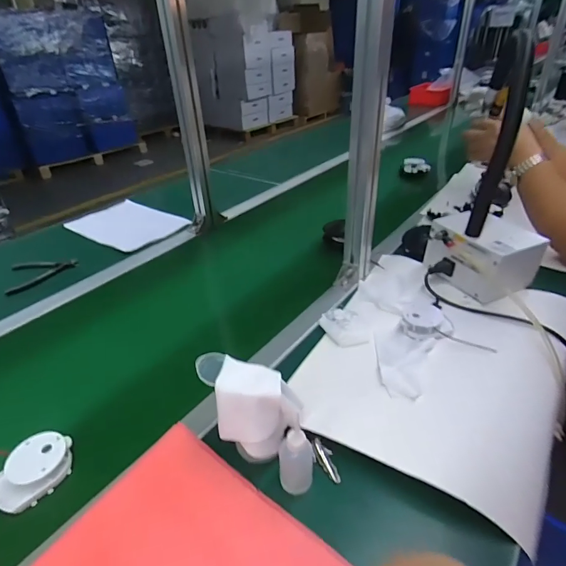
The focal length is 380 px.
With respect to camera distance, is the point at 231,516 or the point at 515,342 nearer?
the point at 231,516

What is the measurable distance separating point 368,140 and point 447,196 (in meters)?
0.524

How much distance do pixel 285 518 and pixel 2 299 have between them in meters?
0.710

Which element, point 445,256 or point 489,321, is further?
point 445,256

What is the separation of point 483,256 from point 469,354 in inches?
7.42

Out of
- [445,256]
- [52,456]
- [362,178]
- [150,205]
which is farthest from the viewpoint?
[150,205]

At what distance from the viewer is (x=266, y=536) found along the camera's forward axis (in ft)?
1.262

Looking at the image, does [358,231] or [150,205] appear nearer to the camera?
[358,231]

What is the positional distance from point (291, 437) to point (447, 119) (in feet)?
7.656

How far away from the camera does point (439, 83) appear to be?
2207 millimetres

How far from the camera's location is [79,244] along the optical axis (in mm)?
933

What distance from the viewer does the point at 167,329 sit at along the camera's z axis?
810 millimetres

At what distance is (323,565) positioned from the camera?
0.355 metres

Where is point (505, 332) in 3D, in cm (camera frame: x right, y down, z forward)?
(33.7, 7.5, 57.4)

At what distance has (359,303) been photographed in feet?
2.273

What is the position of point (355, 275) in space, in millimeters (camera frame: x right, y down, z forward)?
(144, -14, 749)

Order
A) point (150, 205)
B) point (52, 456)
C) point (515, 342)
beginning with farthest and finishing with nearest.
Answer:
point (150, 205)
point (515, 342)
point (52, 456)

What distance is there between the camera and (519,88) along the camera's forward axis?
56.7cm

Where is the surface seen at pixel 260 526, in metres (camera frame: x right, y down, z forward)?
(-0.023, 0.252, 0.392)

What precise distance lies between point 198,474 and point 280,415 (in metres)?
0.121

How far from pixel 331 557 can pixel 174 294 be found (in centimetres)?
63.0

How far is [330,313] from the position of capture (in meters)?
0.665

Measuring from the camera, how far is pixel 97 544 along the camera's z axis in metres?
0.386
